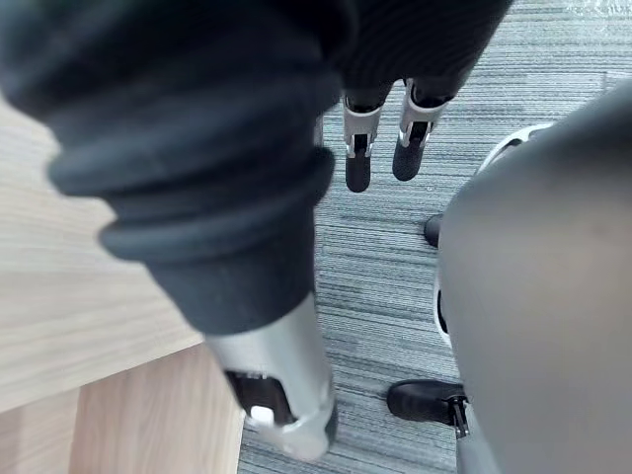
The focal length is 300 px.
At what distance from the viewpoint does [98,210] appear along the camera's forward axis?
0.238 m

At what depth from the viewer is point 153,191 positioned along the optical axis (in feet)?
0.150

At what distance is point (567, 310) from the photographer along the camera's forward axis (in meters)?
0.089

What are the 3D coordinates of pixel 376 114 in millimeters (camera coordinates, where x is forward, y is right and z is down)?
(142, 33, -64)

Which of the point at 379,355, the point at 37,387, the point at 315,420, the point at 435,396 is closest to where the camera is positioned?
the point at 315,420

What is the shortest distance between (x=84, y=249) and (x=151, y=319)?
0.339ft

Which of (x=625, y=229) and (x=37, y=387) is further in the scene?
(x=37, y=387)

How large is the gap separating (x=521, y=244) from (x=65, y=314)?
0.922 feet

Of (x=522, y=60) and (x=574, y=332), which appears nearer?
(x=574, y=332)

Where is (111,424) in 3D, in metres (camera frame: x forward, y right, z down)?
(0.583, -0.382, 0.344)

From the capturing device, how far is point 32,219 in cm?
20.0

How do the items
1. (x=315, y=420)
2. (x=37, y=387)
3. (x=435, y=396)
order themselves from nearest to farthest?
(x=315, y=420) < (x=37, y=387) < (x=435, y=396)

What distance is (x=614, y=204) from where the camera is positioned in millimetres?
81

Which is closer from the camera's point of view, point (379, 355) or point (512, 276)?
point (512, 276)

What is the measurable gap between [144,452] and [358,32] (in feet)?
2.408

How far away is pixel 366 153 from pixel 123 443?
2.303ft

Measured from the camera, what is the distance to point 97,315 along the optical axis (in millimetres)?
245

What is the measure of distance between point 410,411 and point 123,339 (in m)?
0.467

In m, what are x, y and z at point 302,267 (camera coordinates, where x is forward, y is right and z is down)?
(0.061, -0.001, 0.004)

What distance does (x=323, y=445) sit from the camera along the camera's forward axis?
7.9 cm

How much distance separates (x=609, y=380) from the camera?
0.083 meters

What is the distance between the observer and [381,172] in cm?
58.4

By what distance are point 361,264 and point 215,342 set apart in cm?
53.4
